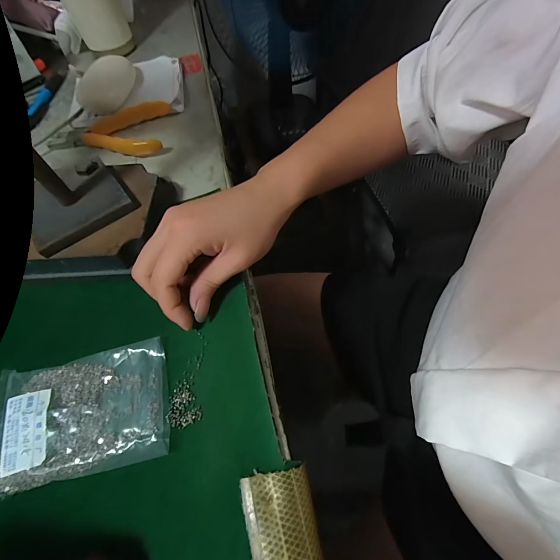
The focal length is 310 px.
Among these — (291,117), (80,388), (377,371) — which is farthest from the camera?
(291,117)

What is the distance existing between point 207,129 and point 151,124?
0.074m

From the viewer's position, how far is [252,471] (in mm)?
193

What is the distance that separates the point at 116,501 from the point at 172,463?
0.037 m

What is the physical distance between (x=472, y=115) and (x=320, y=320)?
0.343 metres

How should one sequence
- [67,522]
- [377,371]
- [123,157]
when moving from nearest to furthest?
[67,522], [123,157], [377,371]

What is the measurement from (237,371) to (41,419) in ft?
0.429

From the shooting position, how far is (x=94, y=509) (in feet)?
0.615

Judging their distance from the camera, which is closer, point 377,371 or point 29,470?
point 29,470

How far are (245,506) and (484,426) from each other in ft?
0.466

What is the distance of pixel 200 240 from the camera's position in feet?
0.678

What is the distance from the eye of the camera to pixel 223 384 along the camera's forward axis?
221mm

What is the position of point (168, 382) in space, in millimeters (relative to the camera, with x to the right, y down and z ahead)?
(-81, 75, 225)

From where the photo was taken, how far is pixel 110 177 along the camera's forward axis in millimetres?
276

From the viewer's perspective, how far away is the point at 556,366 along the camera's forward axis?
13.8cm

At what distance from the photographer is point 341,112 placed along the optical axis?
28.3 centimetres

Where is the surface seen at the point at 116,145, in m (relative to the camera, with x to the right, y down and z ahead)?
(-0.181, -0.149, 0.342)

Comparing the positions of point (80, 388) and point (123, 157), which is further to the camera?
point (123, 157)

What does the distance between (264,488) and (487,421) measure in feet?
0.433

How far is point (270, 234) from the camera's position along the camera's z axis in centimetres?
23.0

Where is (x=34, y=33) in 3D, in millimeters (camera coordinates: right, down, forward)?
(-359, -360, 450)

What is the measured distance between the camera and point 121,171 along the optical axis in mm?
293

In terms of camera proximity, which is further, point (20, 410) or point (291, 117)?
point (291, 117)
